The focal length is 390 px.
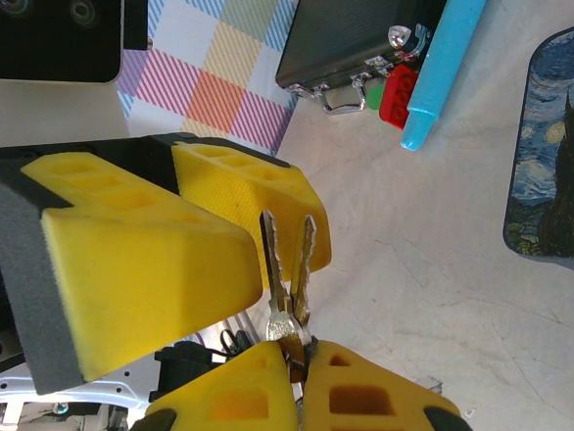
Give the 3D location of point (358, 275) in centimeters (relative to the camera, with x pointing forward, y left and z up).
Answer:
(42.2, -7.8, -6.6)

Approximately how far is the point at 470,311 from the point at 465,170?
0.121 metres

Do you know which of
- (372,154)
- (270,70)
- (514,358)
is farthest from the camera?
(270,70)

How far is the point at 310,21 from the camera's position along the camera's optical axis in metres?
0.554

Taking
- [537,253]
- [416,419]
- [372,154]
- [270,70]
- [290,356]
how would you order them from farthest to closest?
[270,70]
[372,154]
[537,253]
[290,356]
[416,419]

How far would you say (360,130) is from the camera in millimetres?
489

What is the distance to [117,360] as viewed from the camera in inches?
2.93

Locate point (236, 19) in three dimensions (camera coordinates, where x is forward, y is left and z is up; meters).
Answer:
(0.676, 0.088, 0.343)

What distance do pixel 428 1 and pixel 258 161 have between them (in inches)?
13.38

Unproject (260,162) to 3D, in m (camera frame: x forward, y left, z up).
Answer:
(0.126, 0.009, 0.017)

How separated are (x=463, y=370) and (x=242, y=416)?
273mm

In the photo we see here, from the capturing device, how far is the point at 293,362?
0.259ft

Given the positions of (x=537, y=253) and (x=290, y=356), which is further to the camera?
(x=537, y=253)

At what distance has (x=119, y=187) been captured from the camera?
3.45 inches

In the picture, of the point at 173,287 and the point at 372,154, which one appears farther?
the point at 372,154

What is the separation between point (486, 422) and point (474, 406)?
0.042 ft

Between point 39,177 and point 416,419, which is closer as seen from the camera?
point 416,419

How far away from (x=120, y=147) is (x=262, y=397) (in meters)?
0.101

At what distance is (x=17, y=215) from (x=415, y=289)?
1.073 feet

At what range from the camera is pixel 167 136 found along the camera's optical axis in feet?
0.461

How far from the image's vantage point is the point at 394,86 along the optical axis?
40.3 centimetres

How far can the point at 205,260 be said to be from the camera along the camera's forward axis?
0.073 metres

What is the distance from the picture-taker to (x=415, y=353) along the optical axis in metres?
0.329
